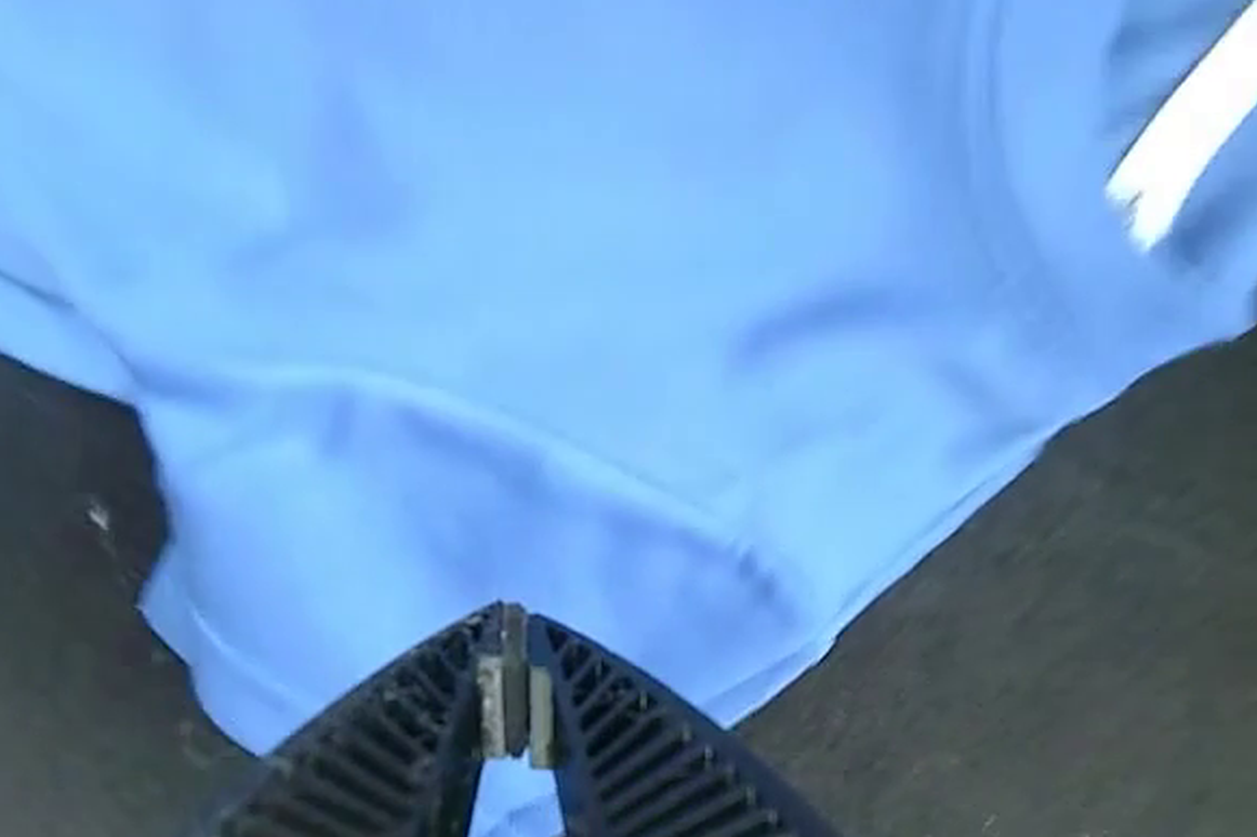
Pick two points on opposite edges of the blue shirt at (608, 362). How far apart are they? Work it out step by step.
True size ≈ 22.0 cm
Edge pixels: (29, 362), (1162, 362)
Size in pixels = 1162 - 29 = 1133 px
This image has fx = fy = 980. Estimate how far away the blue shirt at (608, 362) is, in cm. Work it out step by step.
Depth = focal length · true size / size in pixels = 980 · 22.0 / 1133 = 19.0 cm
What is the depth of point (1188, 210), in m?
0.18
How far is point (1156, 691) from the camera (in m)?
0.22
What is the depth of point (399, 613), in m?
0.21
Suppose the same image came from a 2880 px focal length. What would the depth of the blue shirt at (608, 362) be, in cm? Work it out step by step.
Depth = focal length · true size / size in pixels = 2880 · 22.0 / 1133 = 55.9 cm
